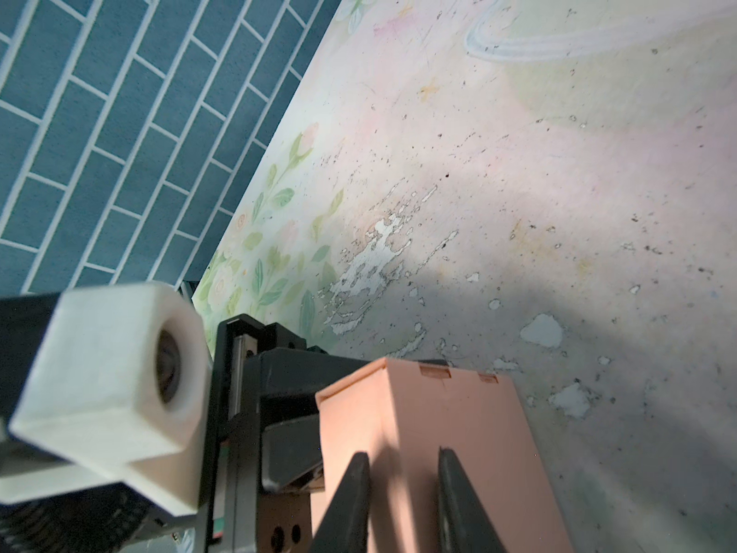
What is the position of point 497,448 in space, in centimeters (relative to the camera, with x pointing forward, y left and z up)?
(12.3, -5.4, -6.7)

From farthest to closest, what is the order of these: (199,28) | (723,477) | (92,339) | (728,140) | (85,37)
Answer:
(199,28) > (85,37) > (728,140) > (723,477) > (92,339)

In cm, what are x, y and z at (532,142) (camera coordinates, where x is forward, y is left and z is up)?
(20.3, -11.1, 8.4)

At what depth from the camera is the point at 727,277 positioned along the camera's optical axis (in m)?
0.12

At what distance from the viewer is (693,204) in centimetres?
13.4

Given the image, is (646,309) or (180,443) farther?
(646,309)

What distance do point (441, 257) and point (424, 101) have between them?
153mm

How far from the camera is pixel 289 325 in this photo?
33.2 centimetres

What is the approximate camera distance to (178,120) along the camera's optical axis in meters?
0.50

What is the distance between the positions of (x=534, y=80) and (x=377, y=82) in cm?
18.9

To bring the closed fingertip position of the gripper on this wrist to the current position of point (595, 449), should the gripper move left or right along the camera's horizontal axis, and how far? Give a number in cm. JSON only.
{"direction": "right", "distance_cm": 9.8}

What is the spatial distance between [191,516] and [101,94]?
1.698 feet

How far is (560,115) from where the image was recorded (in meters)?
0.20

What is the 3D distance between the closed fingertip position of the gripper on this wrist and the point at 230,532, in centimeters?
6.6

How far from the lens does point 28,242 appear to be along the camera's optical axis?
1.552 ft

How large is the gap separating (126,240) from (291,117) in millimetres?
313

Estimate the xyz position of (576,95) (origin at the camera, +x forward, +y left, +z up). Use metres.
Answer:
(0.191, -0.134, 0.108)

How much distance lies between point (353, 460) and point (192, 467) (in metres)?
0.07

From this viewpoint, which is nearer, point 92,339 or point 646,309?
point 92,339

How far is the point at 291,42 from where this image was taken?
1.762 feet

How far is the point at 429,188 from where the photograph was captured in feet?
0.83

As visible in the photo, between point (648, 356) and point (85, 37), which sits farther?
point (85, 37)

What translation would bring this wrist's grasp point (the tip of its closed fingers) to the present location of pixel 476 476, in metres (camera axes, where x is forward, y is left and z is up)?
(0.013, -0.030, -0.012)

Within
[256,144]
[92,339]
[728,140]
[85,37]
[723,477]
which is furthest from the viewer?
[256,144]

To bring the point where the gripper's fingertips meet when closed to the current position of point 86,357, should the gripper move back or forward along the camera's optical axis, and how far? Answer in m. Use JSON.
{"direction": "back", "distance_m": 0.023}

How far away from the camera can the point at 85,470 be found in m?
0.08

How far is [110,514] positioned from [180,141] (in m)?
0.50
